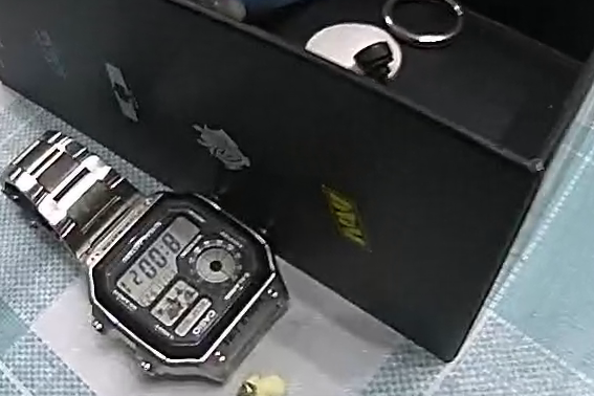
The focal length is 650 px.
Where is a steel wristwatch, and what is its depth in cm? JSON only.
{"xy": [184, 279], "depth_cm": 14.3}
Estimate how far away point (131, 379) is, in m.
0.147
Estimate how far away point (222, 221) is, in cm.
14.9
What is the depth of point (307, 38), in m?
0.197
